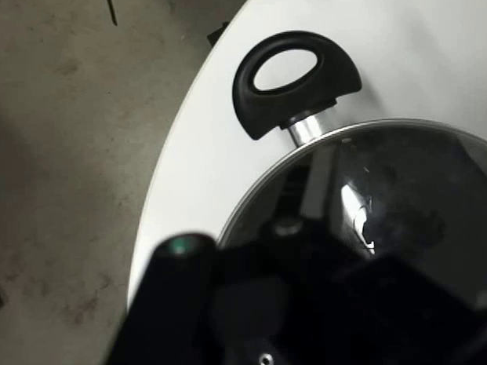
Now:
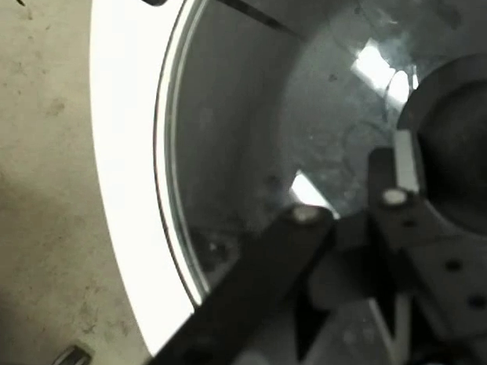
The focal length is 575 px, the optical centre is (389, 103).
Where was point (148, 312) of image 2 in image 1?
hidden
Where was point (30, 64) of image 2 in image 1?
[63, 21]
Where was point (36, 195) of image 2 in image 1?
[17, 137]
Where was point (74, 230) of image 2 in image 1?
[38, 181]
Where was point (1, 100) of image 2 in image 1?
[22, 42]
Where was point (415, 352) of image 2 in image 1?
on the gripper
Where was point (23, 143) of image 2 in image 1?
[26, 87]
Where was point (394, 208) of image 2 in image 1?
on the gripper
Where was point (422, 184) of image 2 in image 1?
on the gripper
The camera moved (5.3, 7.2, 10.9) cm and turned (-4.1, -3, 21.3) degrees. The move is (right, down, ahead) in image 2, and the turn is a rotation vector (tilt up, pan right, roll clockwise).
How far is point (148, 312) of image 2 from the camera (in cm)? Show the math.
Same point in image 1: hidden, so can't triangulate
Estimated depth ≈ 40.1 cm
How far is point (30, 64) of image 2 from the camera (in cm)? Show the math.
Same point in image 1: (63, 21)
Lens distortion: small
Without the rotation = (63, 21) rotated by (4.1, 3, -21.3) degrees = (85, 99)
Shift in x = 85 - 30 = 55 px
Pixels from centre = 85 - 389 = -304 px
Depth = (focal length × move right - pixels from centre × move ahead) / shift = (575 × 5.3 - (-304) × 10.9) / 55 = (3047.5 - (-3313.6)) / 55 = 6361.1 / 55 = 115.7 cm
